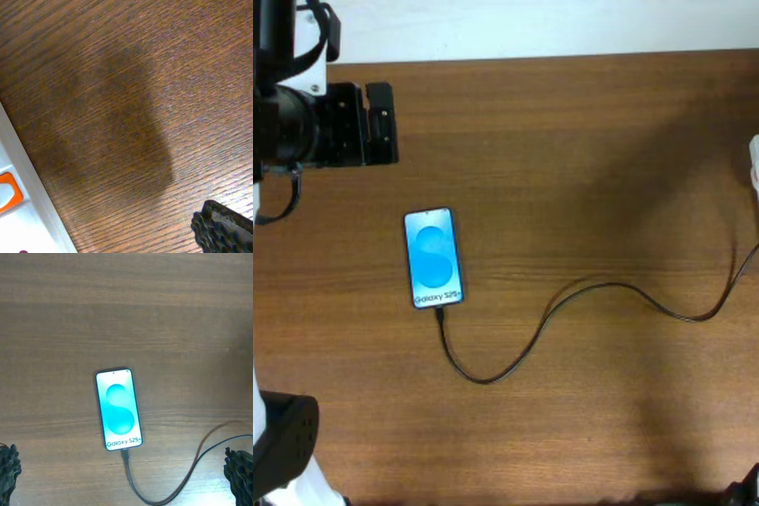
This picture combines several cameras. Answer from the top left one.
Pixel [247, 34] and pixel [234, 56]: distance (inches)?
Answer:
roughly 0.4 in
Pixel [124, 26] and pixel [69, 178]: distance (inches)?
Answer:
roughly 3.3 in
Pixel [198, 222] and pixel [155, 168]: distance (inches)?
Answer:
roughly 1.2 in
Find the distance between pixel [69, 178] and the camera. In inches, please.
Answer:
The camera is 4.8 in from pixel [69, 178].
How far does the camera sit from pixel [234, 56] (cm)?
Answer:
Close to 11.5 cm.
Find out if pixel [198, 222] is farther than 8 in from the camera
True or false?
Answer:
false
